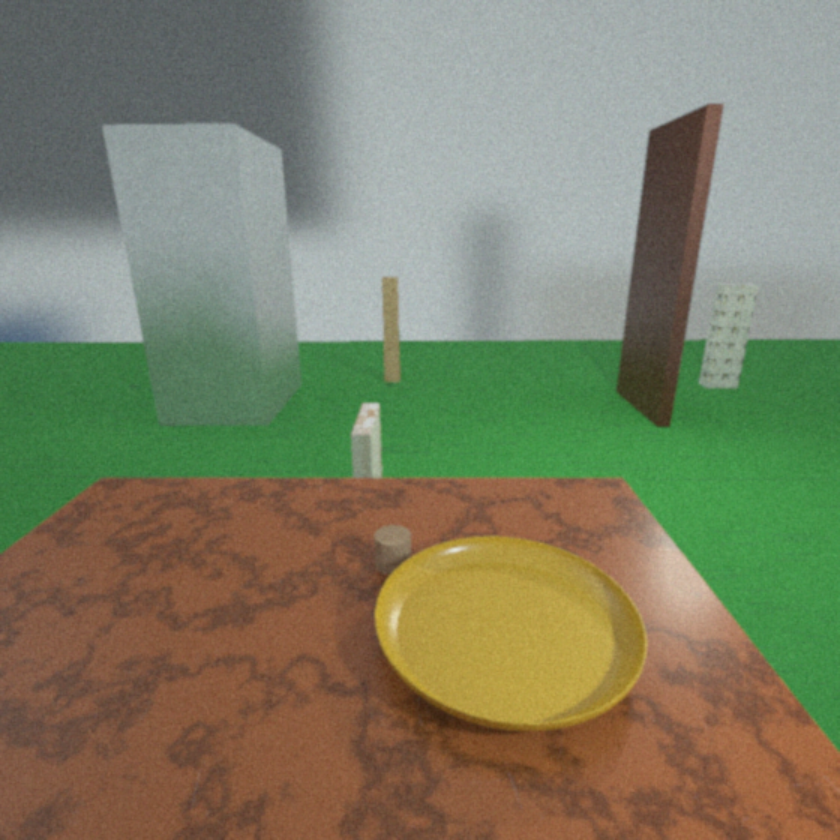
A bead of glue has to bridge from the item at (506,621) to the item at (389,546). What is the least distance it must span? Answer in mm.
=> Approx. 15 mm
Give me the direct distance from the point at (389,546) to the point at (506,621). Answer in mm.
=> Approx. 143 mm
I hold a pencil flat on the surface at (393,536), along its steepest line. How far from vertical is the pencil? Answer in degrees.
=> Approx. 90°
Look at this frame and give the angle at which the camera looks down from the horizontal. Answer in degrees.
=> Approx. 20°
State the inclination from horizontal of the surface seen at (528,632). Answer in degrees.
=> Approx. 0°
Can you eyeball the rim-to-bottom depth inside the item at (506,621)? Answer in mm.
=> Approx. 21 mm
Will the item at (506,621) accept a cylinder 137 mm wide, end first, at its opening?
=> Yep
